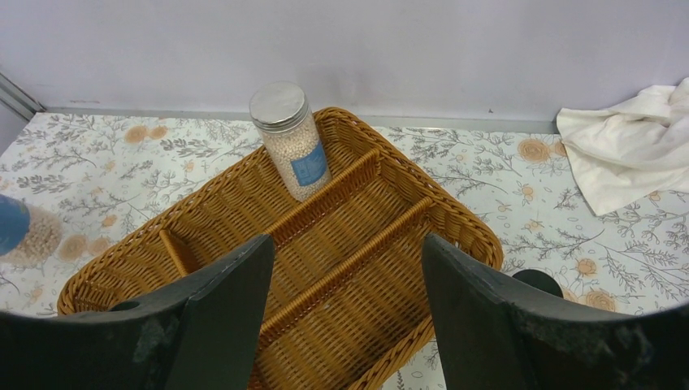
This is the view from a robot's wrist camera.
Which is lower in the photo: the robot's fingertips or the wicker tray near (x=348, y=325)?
In the photo, the wicker tray near (x=348, y=325) appears lower than the robot's fingertips.
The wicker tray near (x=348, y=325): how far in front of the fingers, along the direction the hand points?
The forward offset of the wicker tray near (x=348, y=325) from the gripper's fingertips along the tool axis is 2.2in.
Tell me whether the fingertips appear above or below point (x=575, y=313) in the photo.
The fingertips appear above point (x=575, y=313) in the photo.
